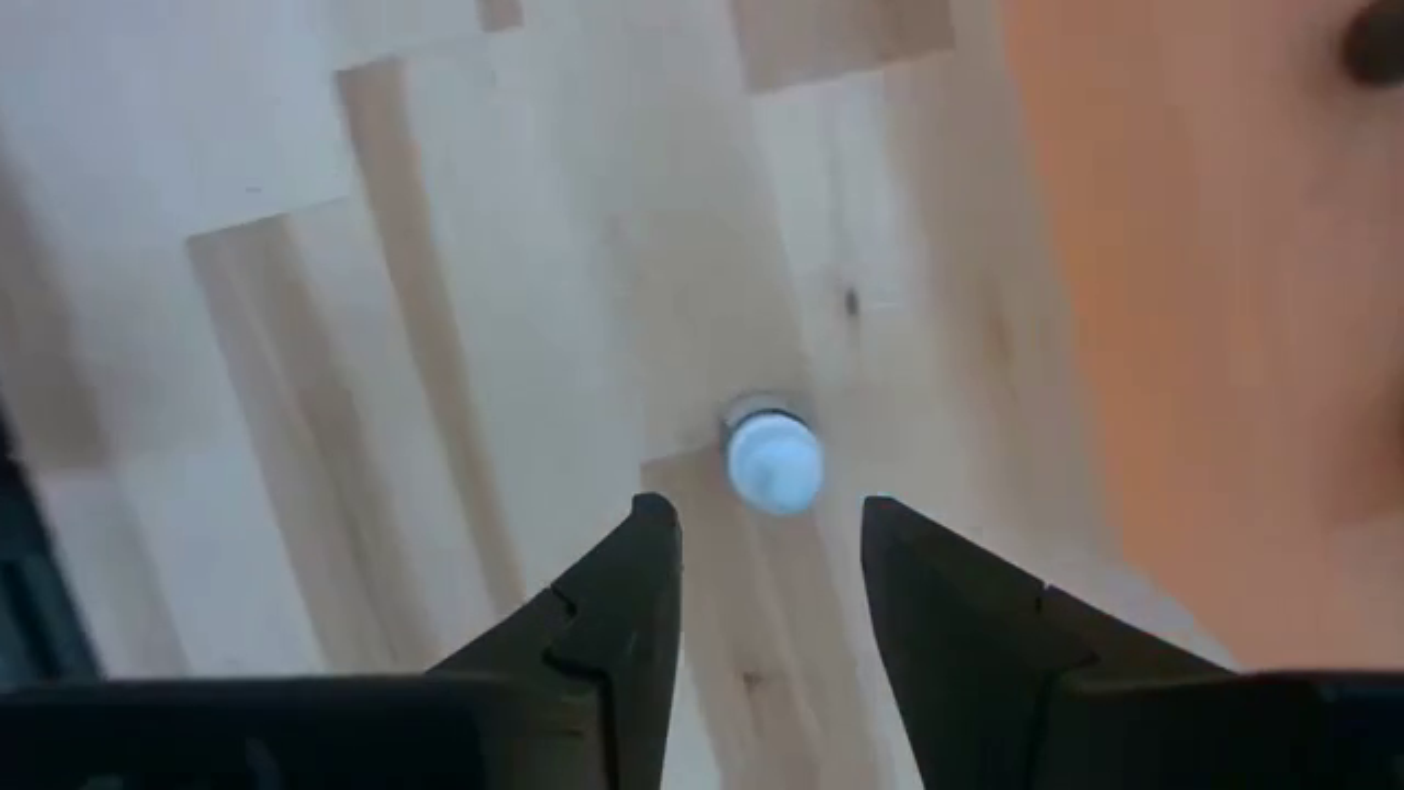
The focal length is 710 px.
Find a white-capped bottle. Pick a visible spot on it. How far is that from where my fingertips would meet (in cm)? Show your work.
Where the fingertips would meet: at (774, 523), depth ≈ 10.9 cm
White-capped bottle: at (773, 464), depth ≈ 13.2 cm
Ahead = object depth - fingertip depth = 13.2 - 10.9 = 2.3 cm
Right of the fingertips ≈ 0.2 cm
Down from the fingertips ≈ -0.7 cm
Total distance = √(ahead² + right² + down²) = √(2.3² + 0.2² + (-0.7)²) = 2.4 cm
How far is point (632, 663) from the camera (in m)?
0.07
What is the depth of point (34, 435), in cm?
16.6
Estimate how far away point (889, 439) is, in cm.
16.5
